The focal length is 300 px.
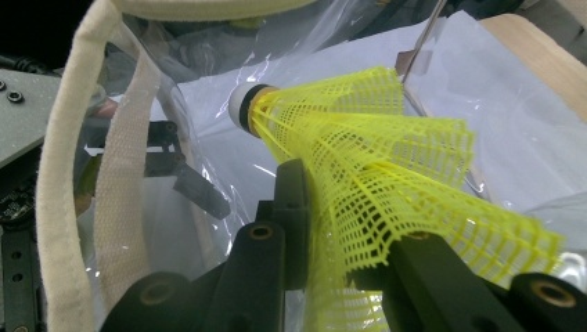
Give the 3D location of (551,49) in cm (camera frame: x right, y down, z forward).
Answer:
(34.4, -15.5, 39.8)

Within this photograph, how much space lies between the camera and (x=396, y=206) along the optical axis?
7.7cm

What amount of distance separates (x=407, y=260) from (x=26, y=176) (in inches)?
6.75

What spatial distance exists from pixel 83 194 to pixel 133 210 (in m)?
0.040

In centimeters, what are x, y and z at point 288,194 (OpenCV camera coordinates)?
(-0.1, 0.8, 8.4)

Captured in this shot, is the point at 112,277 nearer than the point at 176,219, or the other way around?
the point at 112,277

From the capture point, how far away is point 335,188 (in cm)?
8.9

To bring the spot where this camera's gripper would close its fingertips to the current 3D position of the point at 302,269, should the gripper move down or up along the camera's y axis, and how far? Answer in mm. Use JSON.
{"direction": "down", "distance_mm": 21}

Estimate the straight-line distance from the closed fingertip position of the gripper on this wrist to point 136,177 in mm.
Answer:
89

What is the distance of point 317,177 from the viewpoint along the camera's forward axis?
0.314 ft

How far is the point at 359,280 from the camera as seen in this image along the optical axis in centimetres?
7.3

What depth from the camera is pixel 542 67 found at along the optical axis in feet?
1.238

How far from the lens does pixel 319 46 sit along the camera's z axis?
1.211 ft

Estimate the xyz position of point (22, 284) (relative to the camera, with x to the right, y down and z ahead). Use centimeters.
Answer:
(-12.1, 5.3, 13.4)

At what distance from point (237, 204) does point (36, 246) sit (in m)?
0.142

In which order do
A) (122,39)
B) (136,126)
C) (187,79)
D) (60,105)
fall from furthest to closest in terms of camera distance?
(187,79) → (136,126) → (122,39) → (60,105)

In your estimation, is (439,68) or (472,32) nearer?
(439,68)

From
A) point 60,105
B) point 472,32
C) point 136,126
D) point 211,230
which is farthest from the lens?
point 472,32

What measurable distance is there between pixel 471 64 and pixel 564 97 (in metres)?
0.117

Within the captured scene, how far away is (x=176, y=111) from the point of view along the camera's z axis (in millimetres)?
196

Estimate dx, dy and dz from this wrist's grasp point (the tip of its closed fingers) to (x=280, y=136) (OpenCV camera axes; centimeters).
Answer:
(-1.5, -2.0, 2.3)

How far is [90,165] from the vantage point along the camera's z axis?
162 mm

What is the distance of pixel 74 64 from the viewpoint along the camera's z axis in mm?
94

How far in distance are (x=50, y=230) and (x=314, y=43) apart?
1.130ft

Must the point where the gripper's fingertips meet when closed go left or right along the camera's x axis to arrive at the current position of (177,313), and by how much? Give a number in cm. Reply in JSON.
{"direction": "left", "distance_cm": 2.9}

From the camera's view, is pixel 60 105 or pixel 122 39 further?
pixel 122 39

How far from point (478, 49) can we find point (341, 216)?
1.259 feet
